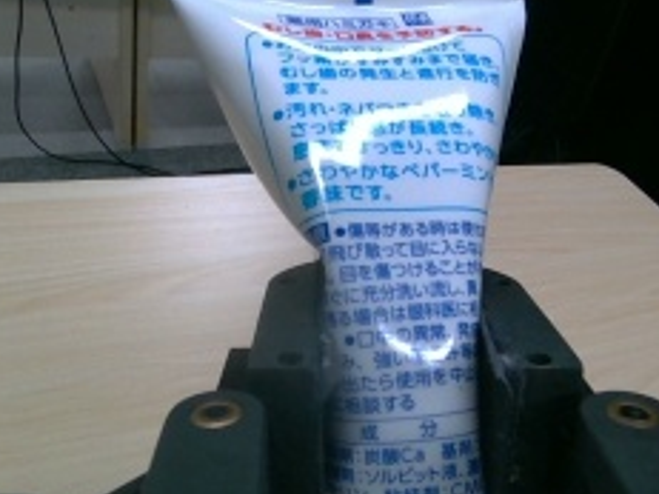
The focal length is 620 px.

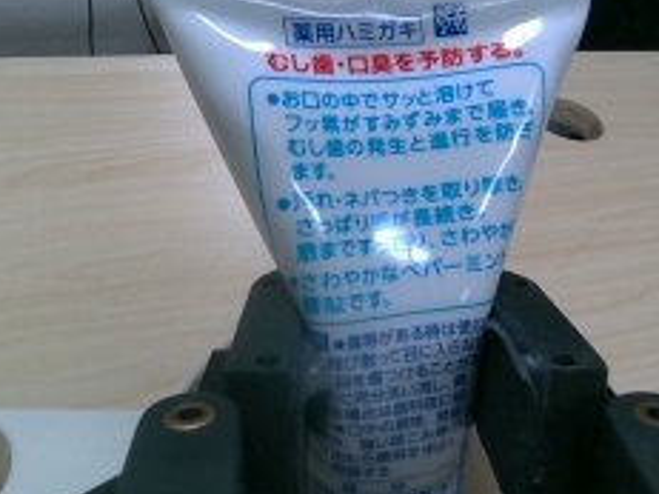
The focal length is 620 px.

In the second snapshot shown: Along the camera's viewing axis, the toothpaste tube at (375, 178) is 8.3 cm out.
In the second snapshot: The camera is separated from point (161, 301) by 24.8 cm.
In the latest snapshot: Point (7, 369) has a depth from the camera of 21.5 cm.
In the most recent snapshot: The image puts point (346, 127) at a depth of 8.3 cm.
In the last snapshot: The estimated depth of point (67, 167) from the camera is 29.5 cm.
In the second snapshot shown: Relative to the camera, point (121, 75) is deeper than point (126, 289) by 10.8 cm.
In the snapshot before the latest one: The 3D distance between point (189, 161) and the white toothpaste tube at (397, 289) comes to 153.6 cm.
